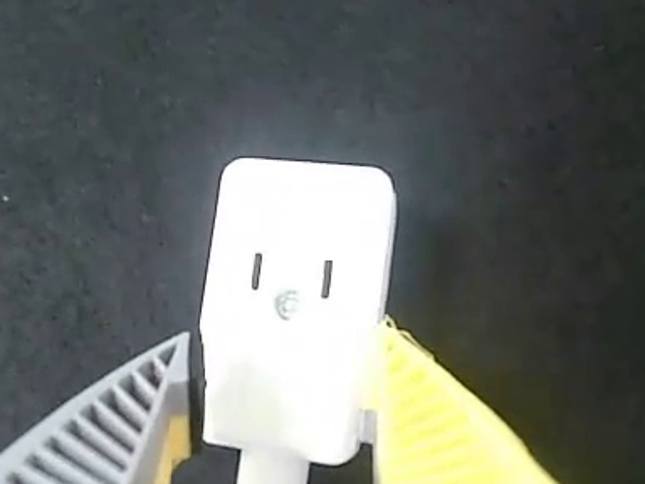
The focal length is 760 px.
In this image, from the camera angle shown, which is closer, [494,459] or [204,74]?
[494,459]

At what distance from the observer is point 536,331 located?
0.499ft

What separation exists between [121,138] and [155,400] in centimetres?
7.7

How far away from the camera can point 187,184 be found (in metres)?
0.16

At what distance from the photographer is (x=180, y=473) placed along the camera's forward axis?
149 mm

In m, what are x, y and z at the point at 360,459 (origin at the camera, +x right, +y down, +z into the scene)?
(0.007, 0.041, 0.147)

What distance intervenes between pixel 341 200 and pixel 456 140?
4.4 centimetres

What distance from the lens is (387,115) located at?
0.16 meters

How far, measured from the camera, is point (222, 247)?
12.9 cm

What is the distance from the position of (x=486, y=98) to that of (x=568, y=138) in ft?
0.06

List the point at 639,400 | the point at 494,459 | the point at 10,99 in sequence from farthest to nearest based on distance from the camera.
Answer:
1. the point at 10,99
2. the point at 639,400
3. the point at 494,459

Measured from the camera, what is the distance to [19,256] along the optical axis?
16.1cm

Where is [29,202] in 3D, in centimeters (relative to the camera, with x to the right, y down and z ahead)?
(-6.5, -0.9, 16.3)

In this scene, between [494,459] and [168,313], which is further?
[168,313]

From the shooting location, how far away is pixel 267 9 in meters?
0.17

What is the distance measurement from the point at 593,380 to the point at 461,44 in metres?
0.07

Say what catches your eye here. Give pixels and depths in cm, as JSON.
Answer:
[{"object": "outlet socket", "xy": [293, 264], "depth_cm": 12.7}]

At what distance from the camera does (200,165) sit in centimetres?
16.4
